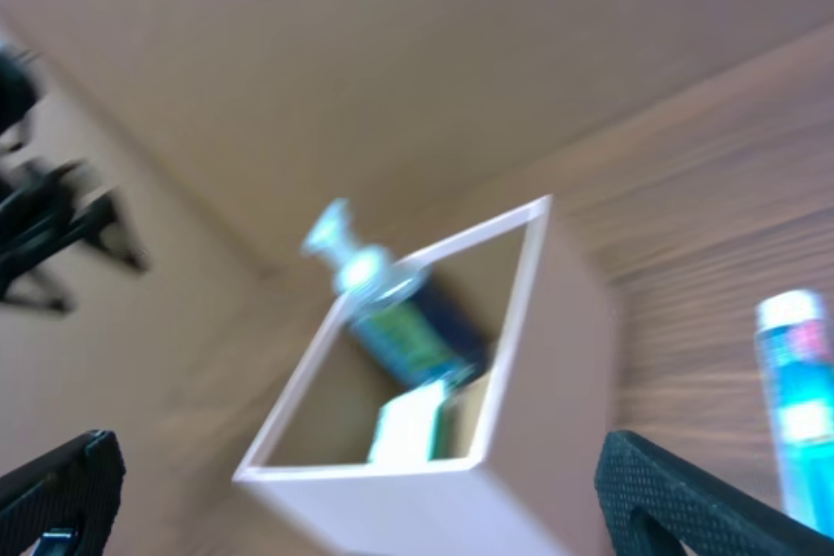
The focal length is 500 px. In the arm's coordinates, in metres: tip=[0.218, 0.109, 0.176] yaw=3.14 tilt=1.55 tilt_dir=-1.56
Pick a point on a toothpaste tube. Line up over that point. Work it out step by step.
Toothpaste tube: at (810, 403)
Spot straight below the gripper: below the image
Gap right in the image ≈ 0.107 m
Gap up in the image ≈ 0.096 m
Image right, in the arm's axes = (cos(yaw), sin(yaw)) = (cos(3.14), sin(3.14)) = (-1.000, 0.002)
Image up, in the arm's axes = (-sin(yaw), cos(yaw)) = (-0.002, -1.000)
Move = gap right × image right + gap up × image up = 0.107 × (-1.000, 0.002) + 0.096 × (-0.002, -1.000) = (-0.107, -0.096) m
Target = tip + move = (0.218, 0.109) + (-0.107, -0.096) = (0.111, 0.013) m
Distance to move = √((-0.107)² + (-0.096)²) = 0.144 m
Lined up to begin with (within 0.02 m)? 0.144 ≥ 0.02, so no
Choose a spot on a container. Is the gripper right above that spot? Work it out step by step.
Container: at (544, 417)
Spot straight below the gripper: below the image
Gap right in the image ≈ 0.014 m
Gap up in the image ≈ 0.109 m
Image right, in the arm's axes = (cos(yaw), sin(yaw)) = (cos(3.14), sin(3.14)) = (-1.000, 0.002)
Image up, in the arm's axes = (-sin(yaw), cos(yaw)) = (-0.002, -1.000)
Move = gap right × image right + gap up × image up = 0.014 × (-1.000, 0.002) + 0.109 × (-0.002, -1.000) = (-0.014, -0.109) m
Target = tip + move = (0.218, 0.109) + (-0.014, -0.109) = (0.204, 0.000) m
Distance to move = √((-0.014)² + (-0.109)²) = 0.110 m
Lined up (within 0.02 m)? 0.110 ≥ 0.02, so no
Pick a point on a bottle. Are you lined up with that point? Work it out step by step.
Bottle: at (389, 311)
Spot straight below the gripper: below the image
Gap right in the image ≈ -0.050 m
Gap up in the image ≈ 0.251 m
Image right, in the arm's axes = (cos(yaw), sin(yaw)) = (cos(3.14), sin(3.14)) = (-1.000, 0.002)
Image up, in the arm's axes = (-sin(yaw), cos(yaw)) = (-0.002, -1.000)
Move = gap right × image right + gap up × image up = -0.050 × (-1.000, 0.002) + 0.251 × (-0.002, -1.000) = (0.049, -0.251) m
Target = tip + move = (0.218, 0.109) + (0.049, -0.251) = (0.267, -0.142) m
Distance to move = √(0.049² + (-0.251)²) = 0.256 m
Lined up (within 0.02 m)? 0.256 ≥ 0.02, so no
